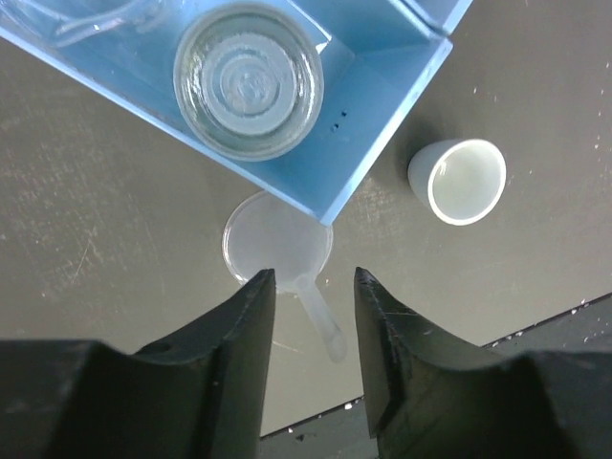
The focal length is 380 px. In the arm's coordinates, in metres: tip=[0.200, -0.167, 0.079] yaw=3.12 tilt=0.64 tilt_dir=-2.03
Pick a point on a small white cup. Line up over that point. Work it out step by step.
Small white cup: pixel (455, 176)
Going straight down, the gripper lands at: (278, 230)
Offset right in the picture ≈ 0.103 m
Offset up in the picture ≈ 0.026 m
Picture right, in the arm's axes = (cos(yaw), sin(yaw)) = (cos(3.12), sin(3.12)) = (-1.000, 0.022)
Picture up, in the arm's axes = (-sin(yaw), cos(yaw)) = (-0.022, -1.000)
Move = offset right × picture right + offset up × picture up = 0.103 × (-1.000, 0.022) + 0.026 × (-0.022, -1.000) = (-0.104, -0.024) m
New position = tip + move = (0.200, -0.167) + (-0.104, -0.024) = (0.096, -0.191) m
Length of the move = √((-0.104)² + (-0.024)²) = 0.107 m
Already lined up (within 0.02 m)? 0.107 ≥ 0.02, so no
